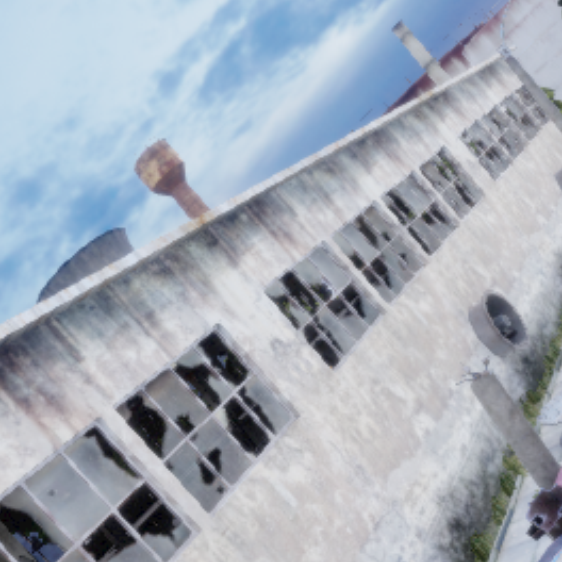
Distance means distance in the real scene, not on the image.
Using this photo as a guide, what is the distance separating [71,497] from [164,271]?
16.5 meters

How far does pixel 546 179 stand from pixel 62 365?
99.8ft

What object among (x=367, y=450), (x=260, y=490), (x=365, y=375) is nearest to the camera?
(x=260, y=490)

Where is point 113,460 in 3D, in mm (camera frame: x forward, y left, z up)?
(37520, 9699, -10443)

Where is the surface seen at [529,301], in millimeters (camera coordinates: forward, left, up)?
(26269, -8959, -1014)

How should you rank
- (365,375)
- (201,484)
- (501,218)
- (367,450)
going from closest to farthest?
(367,450) < (365,375) < (501,218) < (201,484)

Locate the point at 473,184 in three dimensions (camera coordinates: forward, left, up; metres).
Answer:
(29.71, -7.60, 3.52)

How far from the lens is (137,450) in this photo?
36.8ft

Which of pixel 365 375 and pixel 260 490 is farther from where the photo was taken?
pixel 365 375

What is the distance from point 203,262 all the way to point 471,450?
8.71m

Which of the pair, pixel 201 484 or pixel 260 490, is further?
pixel 201 484

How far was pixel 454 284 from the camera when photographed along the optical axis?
908 inches

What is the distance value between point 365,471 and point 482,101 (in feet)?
86.3

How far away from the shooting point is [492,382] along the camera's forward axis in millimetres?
10031

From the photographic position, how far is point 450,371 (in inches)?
774

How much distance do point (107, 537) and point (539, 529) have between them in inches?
861

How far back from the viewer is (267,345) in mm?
15152

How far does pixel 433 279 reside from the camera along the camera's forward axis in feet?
73.0

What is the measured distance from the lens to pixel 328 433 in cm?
1473

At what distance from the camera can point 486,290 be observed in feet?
74.4

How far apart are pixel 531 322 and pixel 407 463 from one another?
1135 centimetres

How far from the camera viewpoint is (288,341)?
619 inches

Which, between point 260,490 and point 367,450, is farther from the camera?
point 367,450
